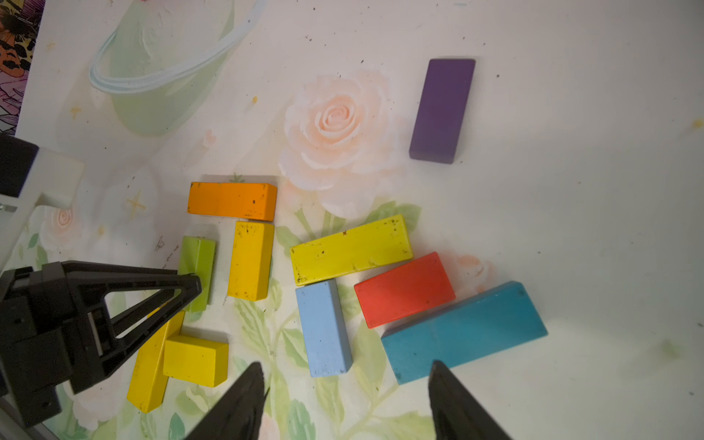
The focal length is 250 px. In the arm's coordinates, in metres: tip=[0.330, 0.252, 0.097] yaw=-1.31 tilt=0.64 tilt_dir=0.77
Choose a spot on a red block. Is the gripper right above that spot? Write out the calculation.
Red block: pixel (403, 289)
Spot straight below the gripper: (384, 319)
Error right in the image ≈ 0.012 m
Error up in the image ≈ 0.018 m
Image right, in the arm's axes = (cos(yaw), sin(yaw)) = (cos(-1.31), sin(-1.31)) = (0.258, -0.966)
Image up, in the arm's axes = (-sin(yaw), cos(yaw)) = (0.966, 0.258)
Move = error right × image right + error up × image up = 0.012 × (0.258, -0.966) + 0.018 × (0.966, 0.258) = (0.020, -0.007) m
New position = tip + move = (0.330, 0.252) + (0.020, -0.007) = (0.350, 0.245) m
Length of the move = √(0.020² + (-0.007)²) = 0.021 m
Lined up (within 0.02 m)? 0.021 ≥ 0.02, so no
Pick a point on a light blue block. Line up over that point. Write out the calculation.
Light blue block: pixel (323, 327)
Spot straight below the gripper: (384, 319)
Error right in the image ≈ -0.045 m
Error up in the image ≈ -0.009 m
Image right, in the arm's axes = (cos(yaw), sin(yaw)) = (cos(-1.31), sin(-1.31)) = (0.258, -0.966)
Image up, in the arm's axes = (-sin(yaw), cos(yaw)) = (0.966, 0.258)
Move = error right × image right + error up × image up = -0.045 × (0.258, -0.966) + (-0.009) × (0.966, 0.258) = (-0.020, 0.041) m
New position = tip + move = (0.330, 0.252) + (-0.020, 0.041) = (0.310, 0.293) m
Length of the move = √((-0.020)² + 0.041²) = 0.046 m
Lined up already (within 0.02 m)? 0.046 ≥ 0.02, so no
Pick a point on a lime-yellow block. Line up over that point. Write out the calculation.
Lime-yellow block: pixel (351, 248)
Spot straight below the gripper: (384, 319)
Error right in the image ≈ -0.024 m
Error up in the image ≈ 0.044 m
Image right, in the arm's axes = (cos(yaw), sin(yaw)) = (cos(-1.31), sin(-1.31)) = (0.258, -0.966)
Image up, in the arm's axes = (-sin(yaw), cos(yaw)) = (0.966, 0.258)
Move = error right × image right + error up × image up = -0.024 × (0.258, -0.966) + 0.044 × (0.966, 0.258) = (0.036, 0.035) m
New position = tip + move = (0.330, 0.252) + (0.036, 0.035) = (0.366, 0.287) m
Length of the move = √(0.036² + 0.035²) = 0.050 m
Lined up already (within 0.02 m)? 0.050 ≥ 0.02, so no
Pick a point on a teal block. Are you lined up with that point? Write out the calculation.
Teal block: pixel (464, 329)
Spot straight below the gripper: (384, 319)
Error right in the image ≈ 0.048 m
Error up in the image ≈ -0.001 m
Image right, in the arm's axes = (cos(yaw), sin(yaw)) = (cos(-1.31), sin(-1.31)) = (0.258, -0.966)
Image up, in the arm's axes = (-sin(yaw), cos(yaw)) = (0.966, 0.258)
Move = error right × image right + error up × image up = 0.048 × (0.258, -0.966) + (-0.001) × (0.966, 0.258) = (0.011, -0.047) m
New position = tip + move = (0.330, 0.252) + (0.011, -0.047) = (0.341, 0.205) m
Length of the move = √(0.011² + (-0.047)²) = 0.048 m
Lined up (within 0.02 m)? 0.048 ≥ 0.02, so no
